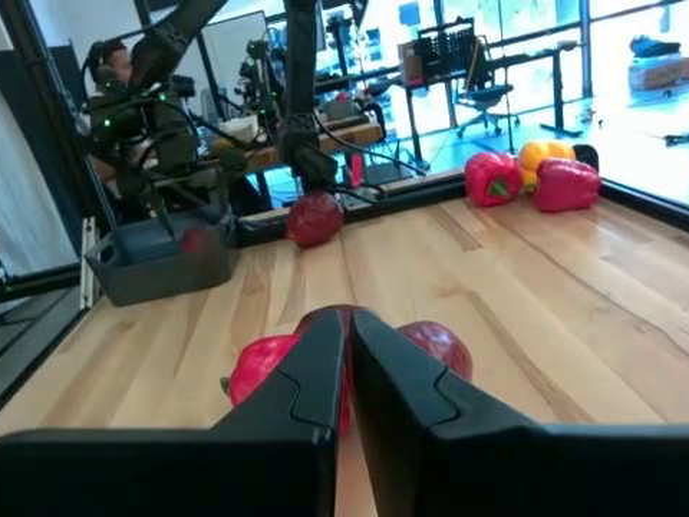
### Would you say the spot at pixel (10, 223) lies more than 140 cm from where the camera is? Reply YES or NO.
YES

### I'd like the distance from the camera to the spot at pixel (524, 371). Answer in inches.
About 14 in

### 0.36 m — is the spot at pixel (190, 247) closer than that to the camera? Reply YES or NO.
NO

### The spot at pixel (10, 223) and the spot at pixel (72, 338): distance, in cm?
About 264 cm

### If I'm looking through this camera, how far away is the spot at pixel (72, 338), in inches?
About 23 in

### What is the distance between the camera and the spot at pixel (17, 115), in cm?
About 280 cm

